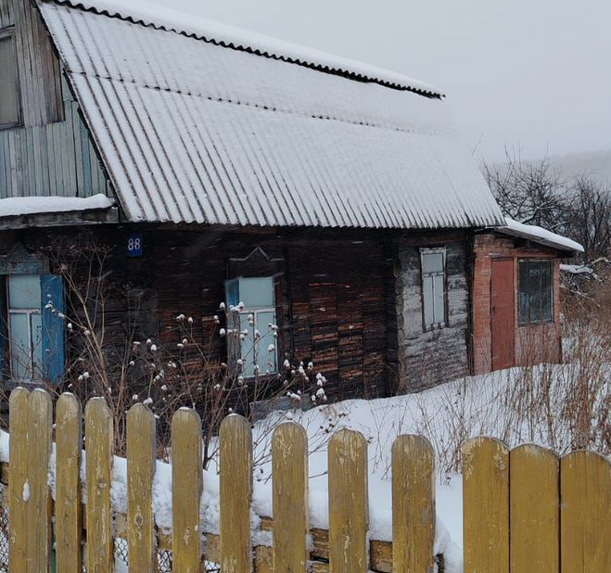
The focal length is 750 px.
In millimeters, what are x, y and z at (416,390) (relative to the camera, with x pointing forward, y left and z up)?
(12543, -1826, -1708)

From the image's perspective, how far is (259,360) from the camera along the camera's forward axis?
9.87 metres

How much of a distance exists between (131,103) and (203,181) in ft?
3.87

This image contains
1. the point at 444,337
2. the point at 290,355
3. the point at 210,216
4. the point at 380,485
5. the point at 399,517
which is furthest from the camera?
the point at 444,337

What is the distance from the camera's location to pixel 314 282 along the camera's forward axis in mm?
10756

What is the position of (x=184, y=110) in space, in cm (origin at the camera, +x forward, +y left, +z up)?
(887, 146, 211)

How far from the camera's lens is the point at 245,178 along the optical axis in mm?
8956

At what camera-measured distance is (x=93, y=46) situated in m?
8.22

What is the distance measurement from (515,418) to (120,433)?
425cm

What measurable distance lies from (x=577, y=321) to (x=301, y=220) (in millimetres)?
4463

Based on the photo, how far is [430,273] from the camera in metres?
13.0

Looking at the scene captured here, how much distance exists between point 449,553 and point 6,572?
2442 millimetres

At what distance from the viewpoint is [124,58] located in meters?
8.58

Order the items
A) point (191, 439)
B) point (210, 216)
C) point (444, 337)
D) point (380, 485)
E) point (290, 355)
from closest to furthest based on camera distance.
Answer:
point (191, 439)
point (380, 485)
point (210, 216)
point (290, 355)
point (444, 337)

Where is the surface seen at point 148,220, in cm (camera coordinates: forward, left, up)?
(738, 155, 66)

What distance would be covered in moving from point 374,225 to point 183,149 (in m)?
3.19

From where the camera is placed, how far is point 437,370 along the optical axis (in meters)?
13.2

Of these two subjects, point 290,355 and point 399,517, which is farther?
point 290,355

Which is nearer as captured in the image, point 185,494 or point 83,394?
point 185,494

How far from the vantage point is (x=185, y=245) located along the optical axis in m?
9.08

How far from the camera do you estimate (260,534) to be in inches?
94.6

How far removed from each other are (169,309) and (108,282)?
33.6 inches
